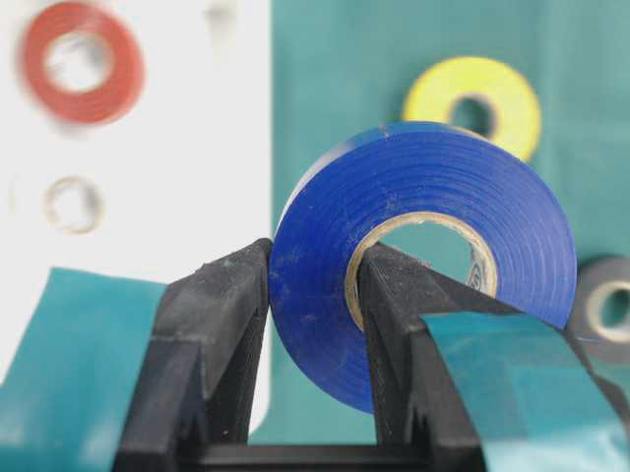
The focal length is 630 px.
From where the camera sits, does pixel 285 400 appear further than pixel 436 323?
Yes

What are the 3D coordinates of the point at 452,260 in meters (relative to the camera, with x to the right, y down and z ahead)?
(0.093, 0.020, 0.412)

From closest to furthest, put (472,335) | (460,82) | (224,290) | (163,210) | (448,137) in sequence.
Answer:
(472,335)
(224,290)
(448,137)
(460,82)
(163,210)

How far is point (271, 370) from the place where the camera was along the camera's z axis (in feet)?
1.387

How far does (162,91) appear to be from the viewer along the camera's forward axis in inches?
16.07

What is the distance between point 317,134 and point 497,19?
13.2 centimetres

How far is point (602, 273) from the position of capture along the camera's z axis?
1.285 ft

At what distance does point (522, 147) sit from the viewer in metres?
0.386

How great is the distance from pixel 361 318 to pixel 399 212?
1.09 inches

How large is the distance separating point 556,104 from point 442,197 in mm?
293

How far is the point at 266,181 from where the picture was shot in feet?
1.349

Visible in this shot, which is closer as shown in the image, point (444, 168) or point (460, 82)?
point (444, 168)

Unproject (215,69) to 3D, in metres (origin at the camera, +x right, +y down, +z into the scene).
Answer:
(-0.060, -0.102, 0.406)

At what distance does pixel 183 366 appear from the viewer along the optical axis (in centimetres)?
8.1

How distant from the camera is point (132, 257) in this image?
0.419m

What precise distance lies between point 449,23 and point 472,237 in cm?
28.6

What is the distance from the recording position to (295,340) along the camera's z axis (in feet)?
0.516

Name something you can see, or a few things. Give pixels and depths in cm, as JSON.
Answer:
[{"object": "blue tape roll", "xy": [326, 295], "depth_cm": 15.3}]
